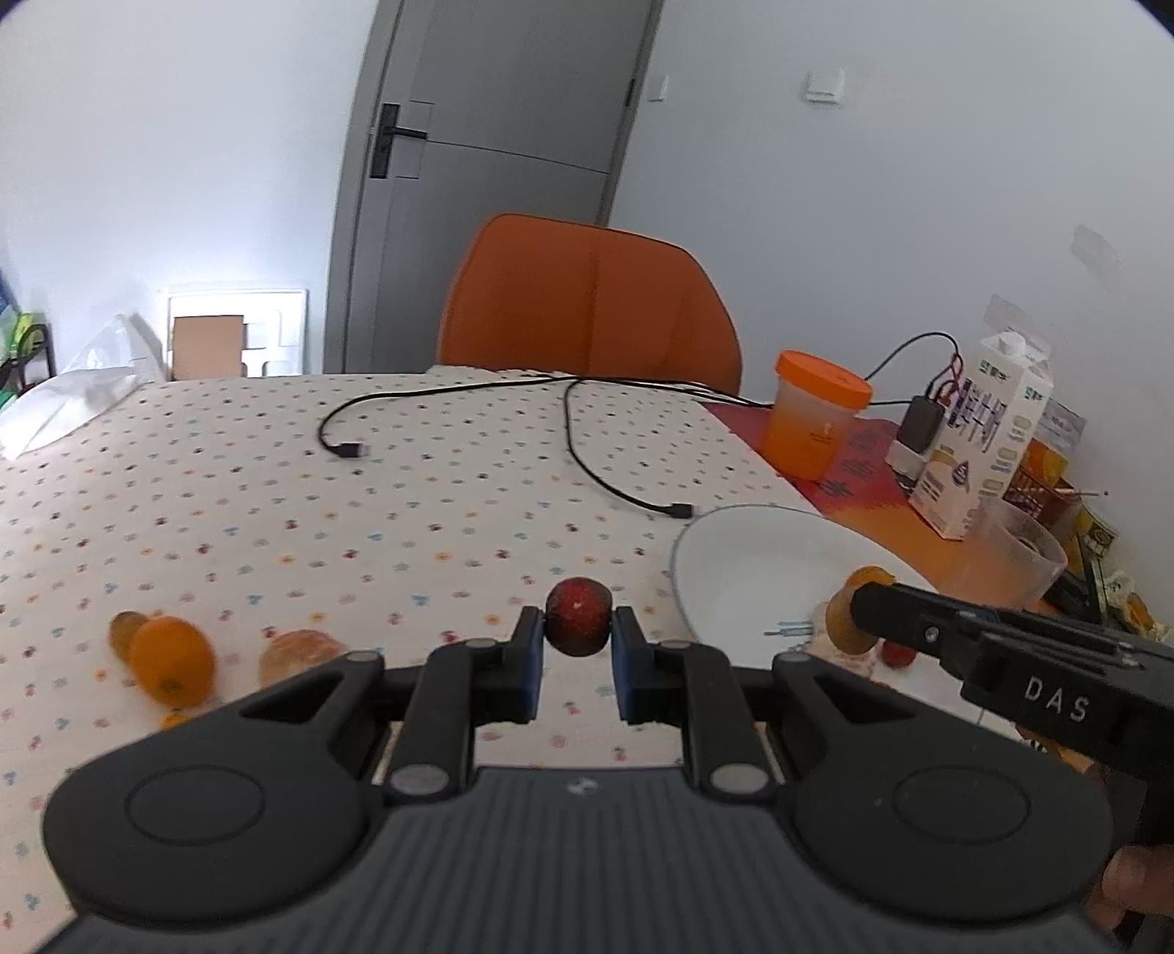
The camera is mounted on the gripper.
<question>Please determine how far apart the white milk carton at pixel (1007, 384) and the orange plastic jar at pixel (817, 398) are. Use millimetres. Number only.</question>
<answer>205</answer>
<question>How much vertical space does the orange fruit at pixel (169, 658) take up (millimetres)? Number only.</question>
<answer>36</answer>
